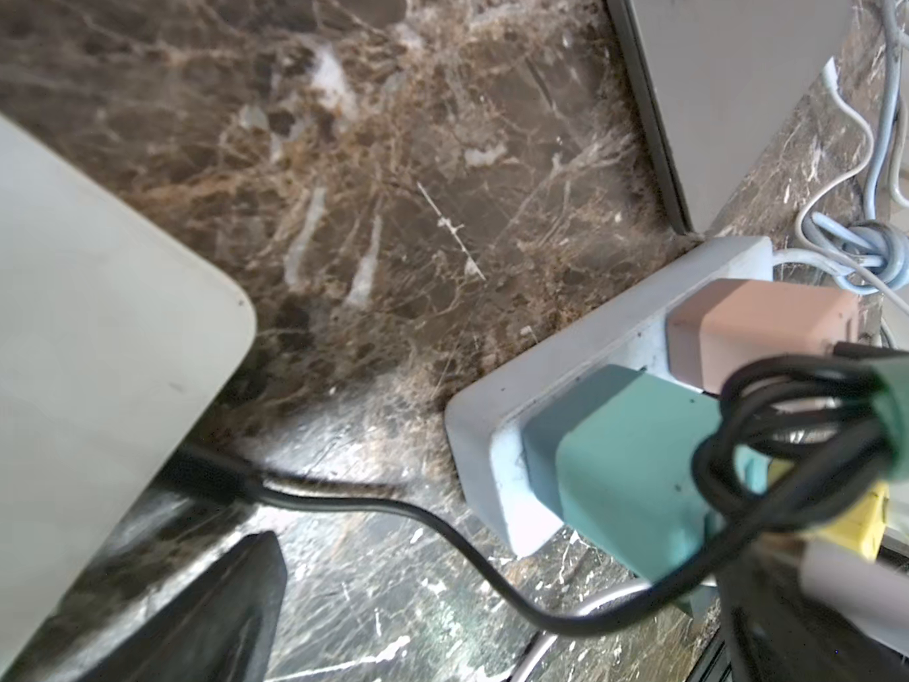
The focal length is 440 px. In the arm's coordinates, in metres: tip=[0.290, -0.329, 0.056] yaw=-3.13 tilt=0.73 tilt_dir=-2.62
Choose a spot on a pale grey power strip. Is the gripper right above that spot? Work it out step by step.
Pale grey power strip: at (482, 417)
Where the gripper would land: (399, 472)
Error right in the picture: about 0.016 m
Error up in the picture: about 0.018 m
Picture right, in the arm's axes = (cos(yaw), sin(yaw)) = (cos(-3.13), sin(-3.13)) = (-1.000, -0.012)
Picture up, in the arm's axes = (-sin(yaw), cos(yaw)) = (0.012, -1.000)
Move = error right * picture right + error up * picture up = 0.016 * (-1.000, -0.012) + 0.018 * (0.012, -1.000) = (-0.016, -0.018) m
Target = tip + move = (0.290, -0.329) + (-0.016, -0.018) = (0.274, -0.347) m
Length of the move = sqrt((-0.016)^2 + (-0.018)^2) = 0.024 m
Lined up (within 0.02 m)? 0.024 >= 0.02, so no
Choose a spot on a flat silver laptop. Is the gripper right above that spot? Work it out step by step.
Flat silver laptop: at (1, 322)
Where the gripper would land: (399, 472)
Error right in the picture: about -0.072 m
Error up in the picture: about 0.051 m
Picture right, in the arm's axes = (cos(yaw), sin(yaw)) = (cos(-3.13), sin(-3.13)) = (-1.000, -0.012)
Picture up, in the arm's axes = (-sin(yaw), cos(yaw)) = (0.012, -1.000)
Move = error right * picture right + error up * picture up = -0.072 * (-1.000, -0.012) + 0.051 * (0.012, -1.000) = (0.073, -0.050) m
Target = tip + move = (0.290, -0.329) + (0.073, -0.050) = (0.363, -0.379) m
Length of the move = sqrt(0.073^2 + (-0.050)^2) = 0.088 m
Lined up (within 0.02 m)? 0.088 >= 0.02, so no
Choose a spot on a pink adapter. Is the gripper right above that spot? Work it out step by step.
Pink adapter: at (754, 328)
Where the gripper would land: (399, 472)
Error right in the picture: about 0.094 m
Error up in the picture: about 0.037 m
Picture right, in the arm's axes = (cos(yaw), sin(yaw)) = (cos(-3.13), sin(-3.13)) = (-1.000, -0.012)
Picture up, in the arm's axes = (-sin(yaw), cos(yaw)) = (0.012, -1.000)
Move = error right * picture right + error up * picture up = 0.094 * (-1.000, -0.012) + 0.037 * (0.012, -1.000) = (-0.094, -0.038) m
Target = tip + move = (0.290, -0.329) + (-0.094, -0.038) = (0.196, -0.367) m
Length of the move = sqrt((-0.094)^2 + (-0.038)^2) = 0.101 m
Lined up (within 0.02 m)? 0.101 >= 0.02, so no
